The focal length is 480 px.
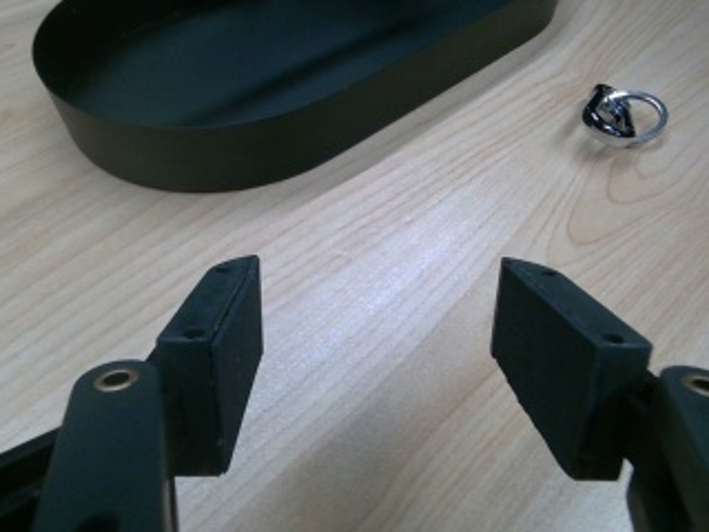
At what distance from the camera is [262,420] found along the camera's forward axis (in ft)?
0.441

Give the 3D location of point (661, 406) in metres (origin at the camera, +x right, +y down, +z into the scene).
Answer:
(0.041, 0.019, 0.066)

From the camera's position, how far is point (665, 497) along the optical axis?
6.4 centimetres

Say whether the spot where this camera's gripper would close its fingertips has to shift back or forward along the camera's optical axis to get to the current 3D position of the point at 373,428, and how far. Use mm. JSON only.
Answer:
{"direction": "forward", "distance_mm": 20}

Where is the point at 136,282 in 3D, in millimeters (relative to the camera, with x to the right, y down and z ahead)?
(-75, 6, 161)

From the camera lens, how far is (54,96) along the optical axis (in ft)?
0.569

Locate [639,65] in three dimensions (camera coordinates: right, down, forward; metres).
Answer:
(0.143, -0.101, 0.247)

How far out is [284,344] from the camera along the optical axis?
0.149 metres

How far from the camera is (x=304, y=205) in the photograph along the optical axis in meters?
0.185

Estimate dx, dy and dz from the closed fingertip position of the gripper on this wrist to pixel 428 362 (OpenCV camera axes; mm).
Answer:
(18, 22, 33)

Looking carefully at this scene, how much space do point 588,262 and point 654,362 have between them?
39 millimetres

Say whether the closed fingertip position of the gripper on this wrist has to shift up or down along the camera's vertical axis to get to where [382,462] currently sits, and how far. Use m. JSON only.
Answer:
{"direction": "down", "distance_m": 0.045}

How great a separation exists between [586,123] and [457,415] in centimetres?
13.8

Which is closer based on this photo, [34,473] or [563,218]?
[34,473]

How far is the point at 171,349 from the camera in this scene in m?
0.069

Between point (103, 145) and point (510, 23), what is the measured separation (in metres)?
0.195

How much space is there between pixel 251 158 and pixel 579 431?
0.142 metres

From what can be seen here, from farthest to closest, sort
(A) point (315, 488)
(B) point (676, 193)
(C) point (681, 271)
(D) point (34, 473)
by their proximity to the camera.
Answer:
(B) point (676, 193)
(C) point (681, 271)
(A) point (315, 488)
(D) point (34, 473)

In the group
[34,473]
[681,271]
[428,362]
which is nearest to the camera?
[34,473]

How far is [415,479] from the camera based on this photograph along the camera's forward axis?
0.414ft

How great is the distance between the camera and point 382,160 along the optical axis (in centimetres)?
20.0

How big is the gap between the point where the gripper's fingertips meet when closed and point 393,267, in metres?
0.055

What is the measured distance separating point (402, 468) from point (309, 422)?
0.092 feet

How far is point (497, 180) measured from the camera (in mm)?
195

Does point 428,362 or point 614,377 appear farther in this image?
point 428,362

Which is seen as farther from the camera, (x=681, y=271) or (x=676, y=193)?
(x=676, y=193)

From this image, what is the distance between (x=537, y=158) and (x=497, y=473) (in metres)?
0.130
